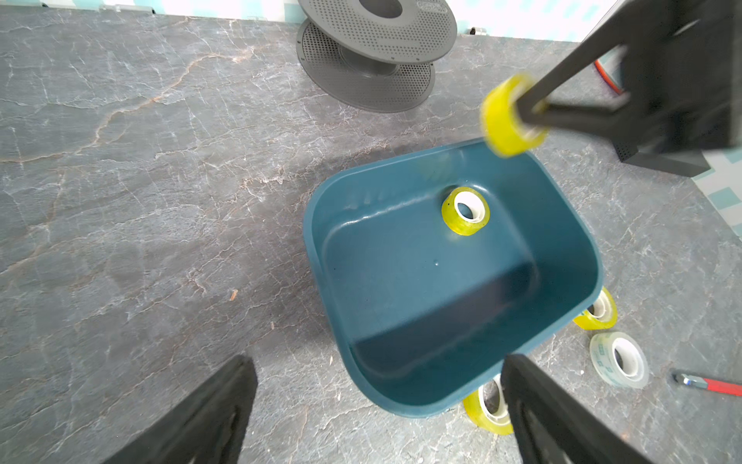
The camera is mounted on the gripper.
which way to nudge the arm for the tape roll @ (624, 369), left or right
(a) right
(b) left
a
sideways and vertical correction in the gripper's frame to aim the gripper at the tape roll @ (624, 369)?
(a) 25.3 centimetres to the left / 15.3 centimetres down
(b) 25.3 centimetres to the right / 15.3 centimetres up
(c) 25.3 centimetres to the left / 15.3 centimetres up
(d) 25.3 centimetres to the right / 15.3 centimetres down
d
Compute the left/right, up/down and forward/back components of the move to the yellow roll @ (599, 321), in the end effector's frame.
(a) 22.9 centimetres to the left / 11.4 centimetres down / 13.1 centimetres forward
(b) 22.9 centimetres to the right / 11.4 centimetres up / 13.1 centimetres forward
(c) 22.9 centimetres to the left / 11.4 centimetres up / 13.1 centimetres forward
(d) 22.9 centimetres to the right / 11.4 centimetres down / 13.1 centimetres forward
d
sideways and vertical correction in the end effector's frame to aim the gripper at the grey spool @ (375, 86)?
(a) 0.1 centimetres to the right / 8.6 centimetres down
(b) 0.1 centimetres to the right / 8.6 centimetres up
b
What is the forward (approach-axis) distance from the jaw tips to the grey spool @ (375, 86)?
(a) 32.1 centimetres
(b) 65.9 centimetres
a
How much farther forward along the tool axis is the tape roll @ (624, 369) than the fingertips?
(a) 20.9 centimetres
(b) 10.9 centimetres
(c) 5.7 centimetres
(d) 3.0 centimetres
b
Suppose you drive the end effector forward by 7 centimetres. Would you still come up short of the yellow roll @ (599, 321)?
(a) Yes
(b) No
a
